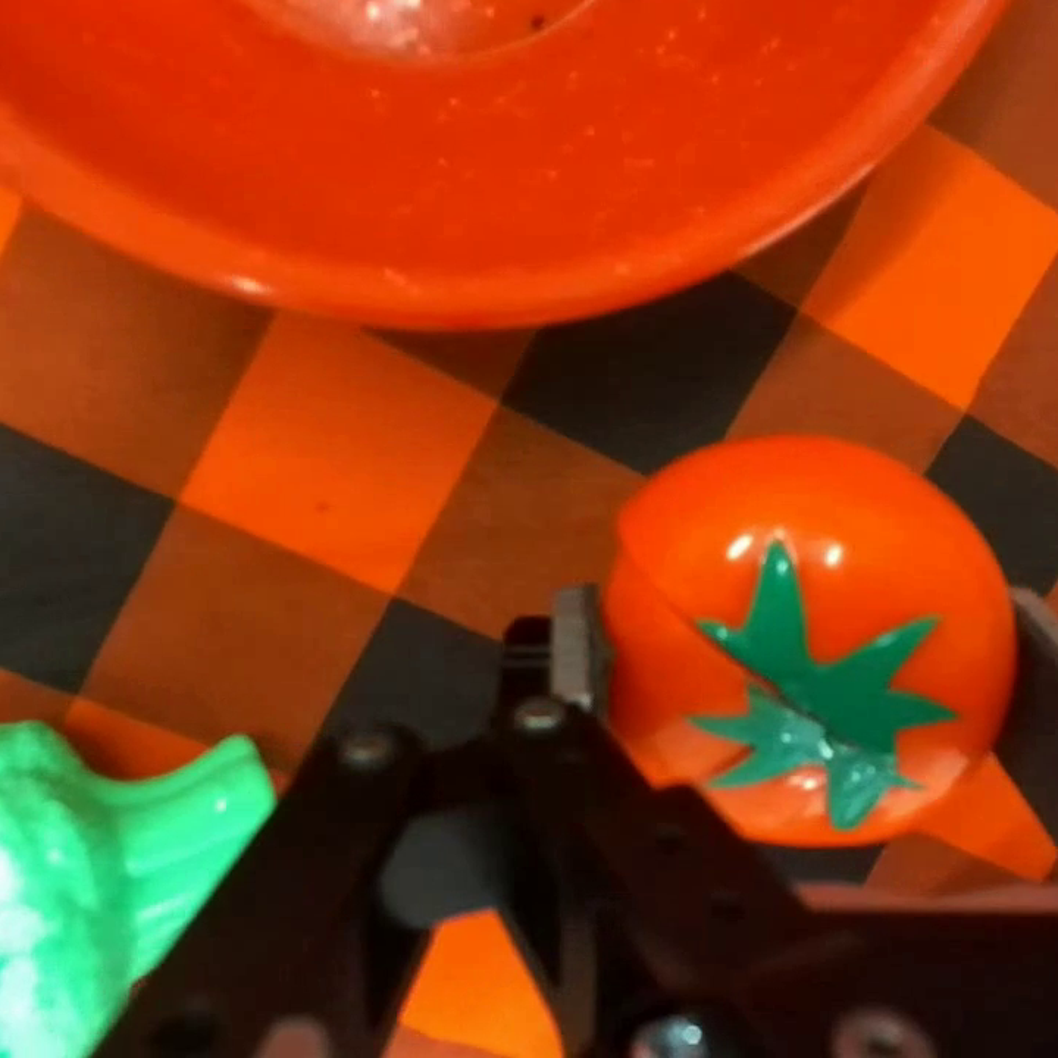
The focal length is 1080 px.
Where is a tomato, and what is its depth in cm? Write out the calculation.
Location: (776, 501)
Edge pixels: (809, 437), (809, 845)
Span in pixels = 845 - 437 = 408 px
True span ~ 5.8 cm
Depth = focal length * true span / span in pixels = 1080 * 5.8 / 408 = 15.4 cm
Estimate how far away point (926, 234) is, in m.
0.206
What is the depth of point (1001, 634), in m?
0.150
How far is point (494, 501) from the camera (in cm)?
20.2
